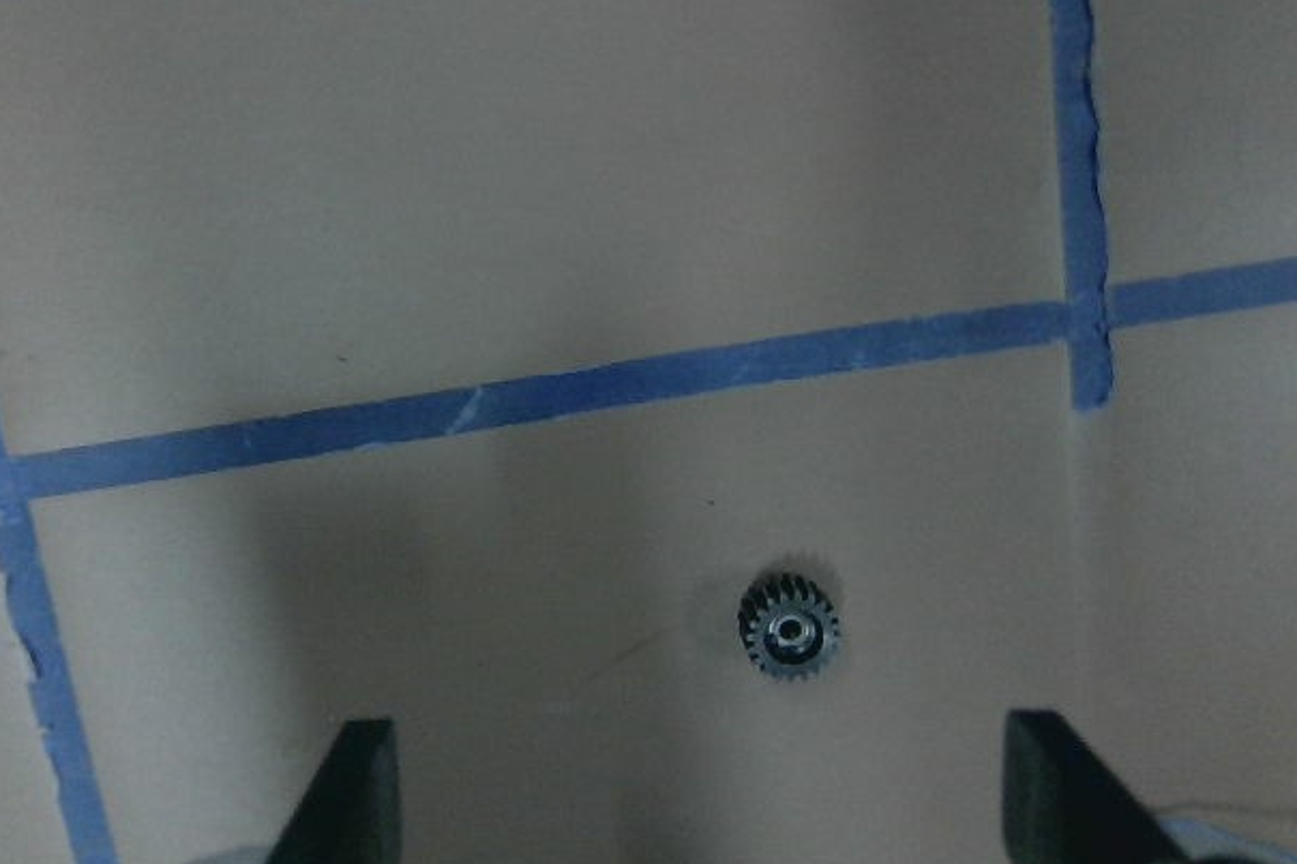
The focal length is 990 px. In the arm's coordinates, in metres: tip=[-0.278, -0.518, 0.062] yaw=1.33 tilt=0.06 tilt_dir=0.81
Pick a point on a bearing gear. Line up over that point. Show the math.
Bearing gear: at (789, 622)
Where the gripper would land: (658, 587)
Gap right in the image ≈ 0.030 m
Gap up in the image ≈ -0.009 m
Image right, in the arm's axes = (cos(yaw), sin(yaw)) = (cos(1.33), sin(1.33)) = (0.238, 0.971)
Image up, in the arm's axes = (-sin(yaw), cos(yaw)) = (-0.971, 0.238)
Move = gap right × image right + gap up × image up = 0.030 × (0.238, 0.971) + (-0.009) × (-0.971, 0.238) = (0.016, 0.027) m
New position = tip + move = (-0.278, -0.518) + (0.016, 0.027) = (-0.262, -0.491) m
Length of the move = √(0.016² + 0.027²) = 0.031 m
Lined up before moving (within 0.02 m)? 0.031 ≥ 0.02, so no
